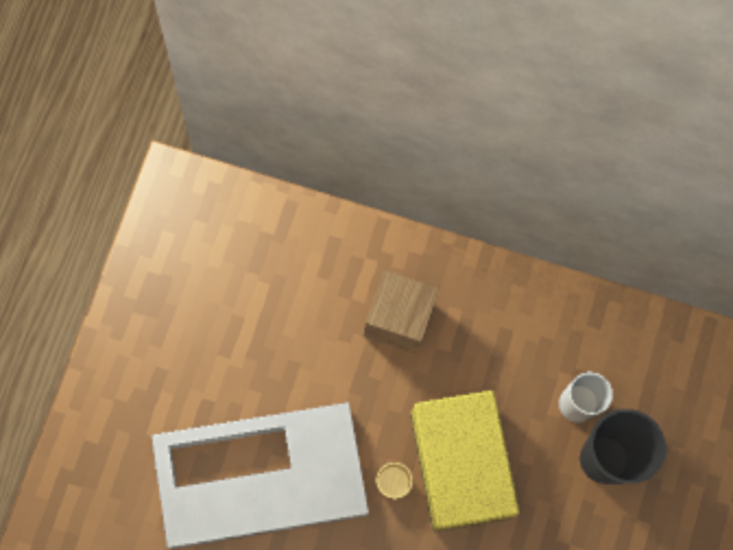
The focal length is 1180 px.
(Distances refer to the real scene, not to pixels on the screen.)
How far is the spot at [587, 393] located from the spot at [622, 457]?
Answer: 7 centimeters.
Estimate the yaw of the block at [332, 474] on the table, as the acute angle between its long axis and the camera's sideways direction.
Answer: 10°.
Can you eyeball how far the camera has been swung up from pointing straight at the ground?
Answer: 17°.
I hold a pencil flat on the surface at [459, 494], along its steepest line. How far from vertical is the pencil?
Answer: 90°.
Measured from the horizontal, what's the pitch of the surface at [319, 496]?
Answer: 0°.
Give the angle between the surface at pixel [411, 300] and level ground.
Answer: 0°.
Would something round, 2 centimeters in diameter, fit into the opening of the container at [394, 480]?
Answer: Yes.
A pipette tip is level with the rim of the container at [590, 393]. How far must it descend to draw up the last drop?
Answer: 5 centimeters.
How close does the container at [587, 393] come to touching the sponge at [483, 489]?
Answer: 6 centimeters.
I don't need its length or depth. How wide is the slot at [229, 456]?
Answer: 4 centimeters.
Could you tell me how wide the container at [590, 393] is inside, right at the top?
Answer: 4 centimeters.
